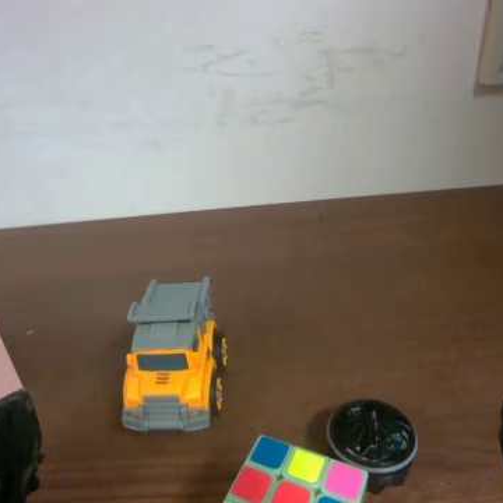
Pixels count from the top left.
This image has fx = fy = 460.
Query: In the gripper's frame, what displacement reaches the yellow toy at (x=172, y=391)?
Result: Left by 2.1 in, down by 4.9 in, forward by 5.7 in.
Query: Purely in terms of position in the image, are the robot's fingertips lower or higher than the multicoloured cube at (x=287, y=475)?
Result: Higher.
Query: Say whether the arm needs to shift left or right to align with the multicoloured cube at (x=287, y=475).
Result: Right.
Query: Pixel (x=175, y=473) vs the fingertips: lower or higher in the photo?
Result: Lower.
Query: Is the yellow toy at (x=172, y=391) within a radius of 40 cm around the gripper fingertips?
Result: Yep.
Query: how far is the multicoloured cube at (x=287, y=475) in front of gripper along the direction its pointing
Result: 3.0 in.
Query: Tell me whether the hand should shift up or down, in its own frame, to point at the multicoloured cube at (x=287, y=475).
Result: Down.
